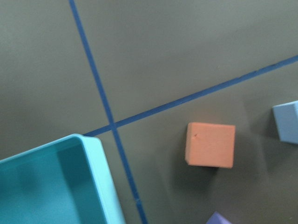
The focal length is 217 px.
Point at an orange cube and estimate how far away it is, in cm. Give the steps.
Pixel: (210, 143)
Endpoints: (208, 166), (211, 124)
Size in the image = √((211 - 208)² + (166 - 124)²) = 42 px
Real size ≈ 6.2 cm
Distance = focal length × real size / size in the image = 217 × 6.2 / 42 = 32.0 cm
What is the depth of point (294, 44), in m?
0.38
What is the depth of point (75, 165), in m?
0.38
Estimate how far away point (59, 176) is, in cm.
38.4
